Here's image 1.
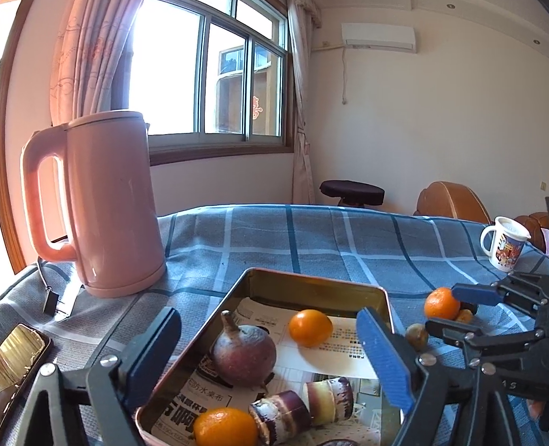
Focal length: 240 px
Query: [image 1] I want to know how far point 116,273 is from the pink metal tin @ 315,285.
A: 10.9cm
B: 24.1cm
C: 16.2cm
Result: B
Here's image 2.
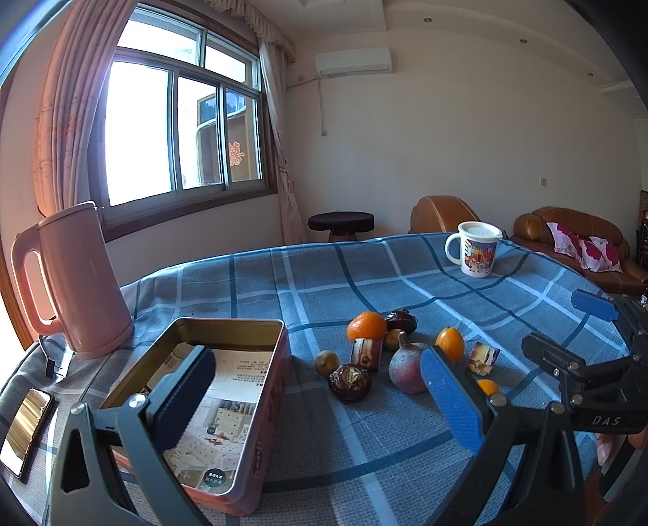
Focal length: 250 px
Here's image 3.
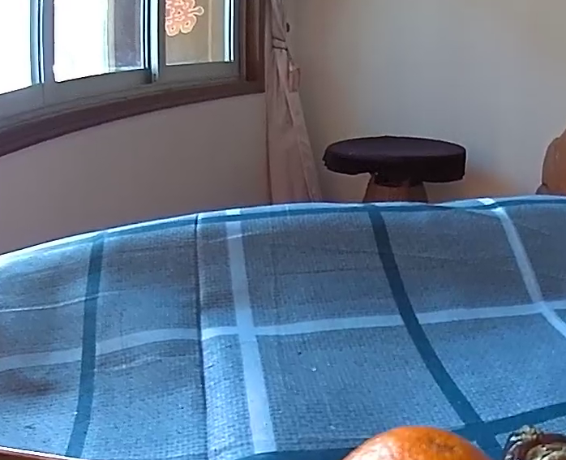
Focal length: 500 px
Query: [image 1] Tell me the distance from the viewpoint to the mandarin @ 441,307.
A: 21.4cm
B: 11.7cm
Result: A
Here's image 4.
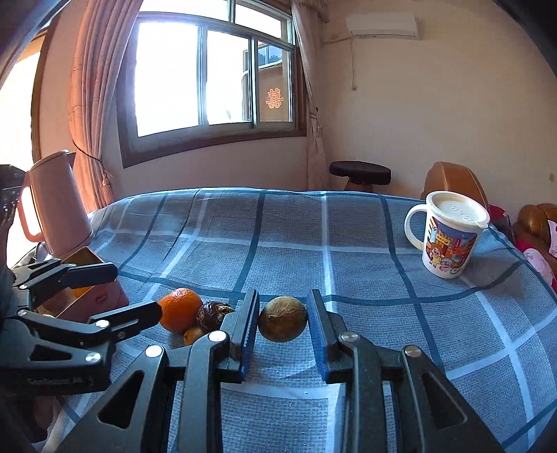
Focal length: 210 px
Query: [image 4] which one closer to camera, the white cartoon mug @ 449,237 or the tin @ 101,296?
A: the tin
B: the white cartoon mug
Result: A
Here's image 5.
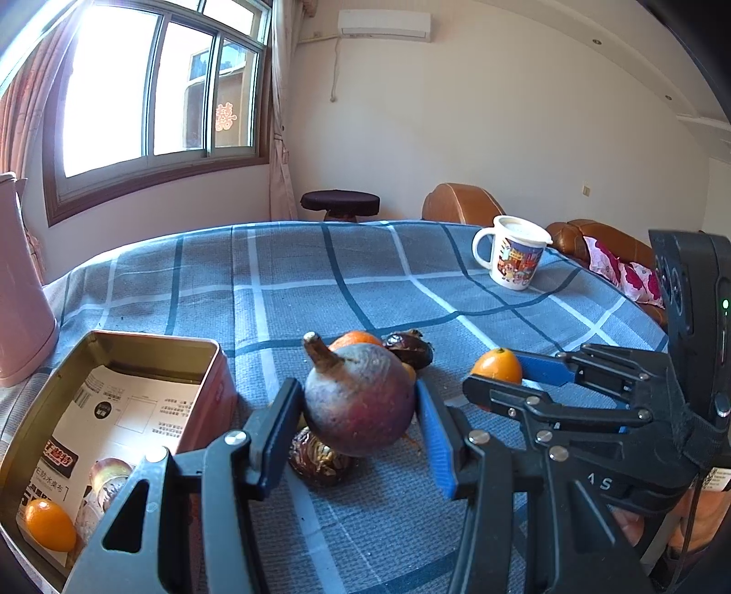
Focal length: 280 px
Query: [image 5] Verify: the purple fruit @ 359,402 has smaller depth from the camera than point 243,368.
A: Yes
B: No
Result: A
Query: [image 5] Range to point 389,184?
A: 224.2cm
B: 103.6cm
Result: A
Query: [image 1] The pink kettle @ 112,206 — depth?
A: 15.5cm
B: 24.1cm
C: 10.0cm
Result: B
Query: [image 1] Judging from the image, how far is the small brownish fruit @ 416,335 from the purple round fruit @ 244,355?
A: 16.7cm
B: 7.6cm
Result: A
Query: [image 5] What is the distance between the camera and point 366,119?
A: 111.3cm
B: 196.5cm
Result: B
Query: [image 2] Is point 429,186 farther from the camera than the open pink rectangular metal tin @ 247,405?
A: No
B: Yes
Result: B
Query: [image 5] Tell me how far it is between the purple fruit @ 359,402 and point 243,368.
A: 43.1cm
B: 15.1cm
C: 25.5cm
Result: B
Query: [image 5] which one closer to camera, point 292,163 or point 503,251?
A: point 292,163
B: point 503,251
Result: B
